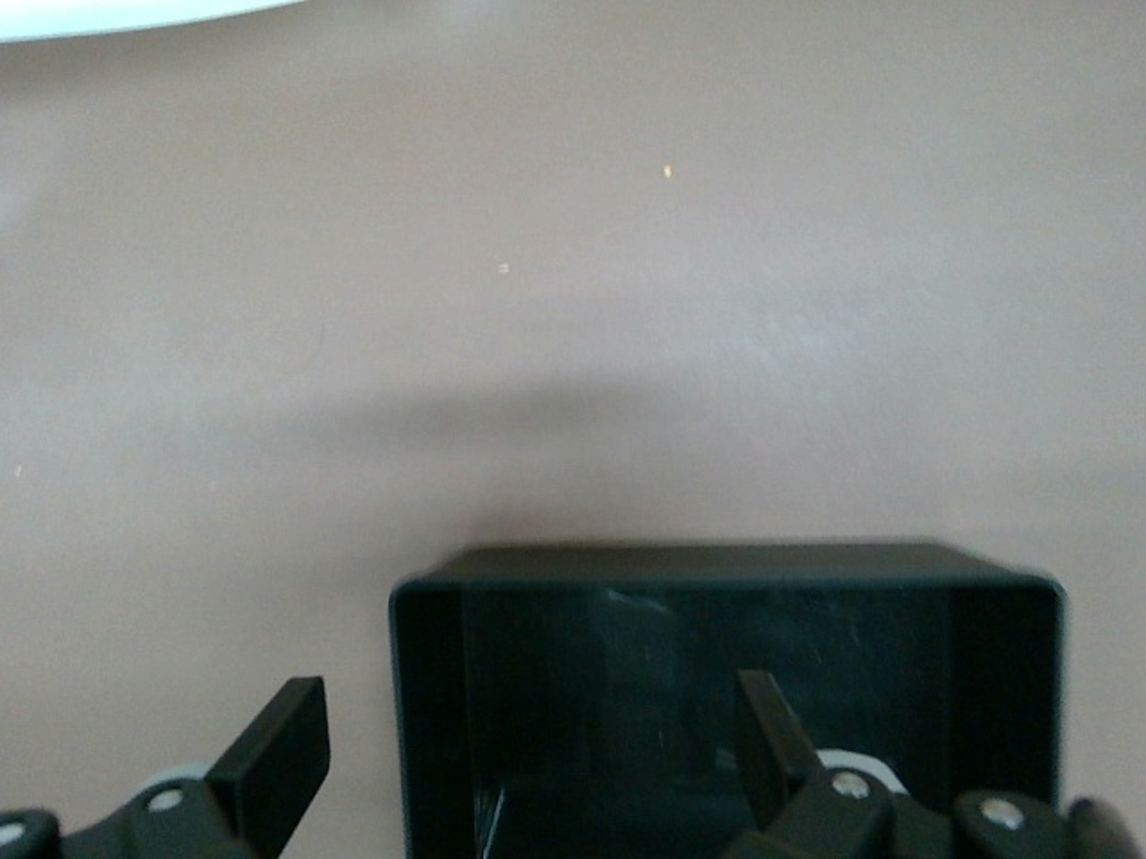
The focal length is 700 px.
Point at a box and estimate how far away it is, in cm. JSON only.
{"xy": [566, 671], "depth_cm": 43.6}
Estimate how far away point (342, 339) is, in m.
0.44
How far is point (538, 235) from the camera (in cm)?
42.3
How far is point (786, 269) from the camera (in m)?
0.41
